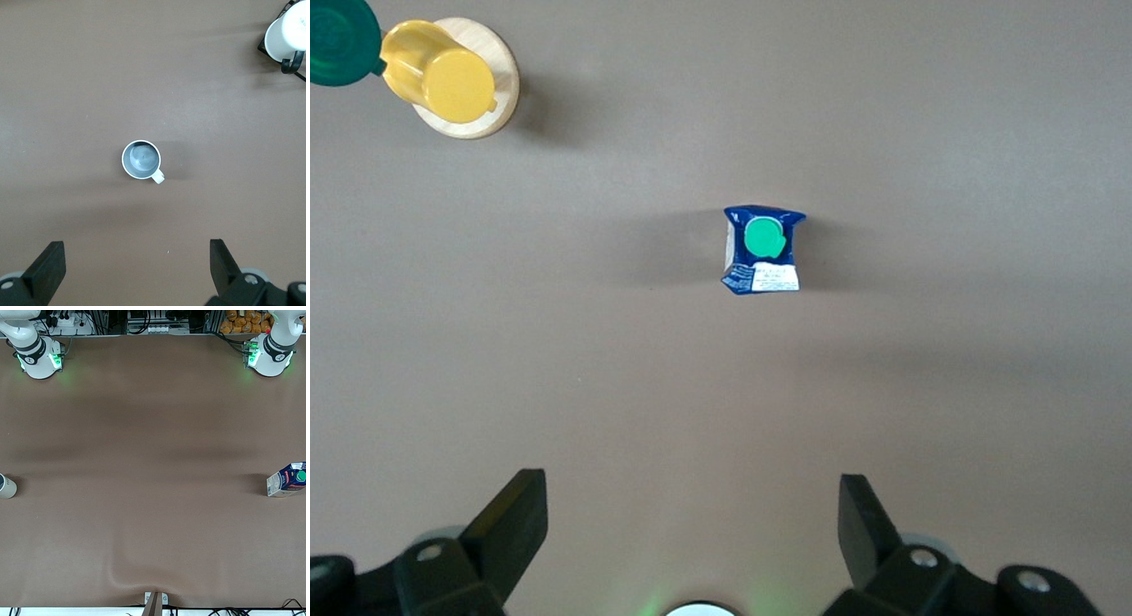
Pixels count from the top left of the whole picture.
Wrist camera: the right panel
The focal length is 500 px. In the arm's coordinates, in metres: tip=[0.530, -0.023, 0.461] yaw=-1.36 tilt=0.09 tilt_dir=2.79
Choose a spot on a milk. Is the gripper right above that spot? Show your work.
Milk: at (762, 251)
Where the gripper would land: (734, 302)
Error right in the picture: about 0.031 m
Error up in the picture: about 0.071 m
Picture right, in the arm's axes = (cos(yaw), sin(yaw)) = (cos(-1.36), sin(-1.36)) = (0.209, -0.978)
Picture up, in the arm's axes = (-sin(yaw), cos(yaw)) = (0.978, 0.209)
Move = error right * picture right + error up * picture up = 0.031 * (0.209, -0.978) + 0.071 * (0.978, 0.209) = (0.076, -0.015) m
New position = tip + move = (0.530, -0.023) + (0.076, -0.015) = (0.606, -0.038) m
Length of the move = sqrt(0.076^2 + (-0.015)^2) = 0.077 m
Lined up (within 0.02 m)? 0.077 >= 0.02, so no
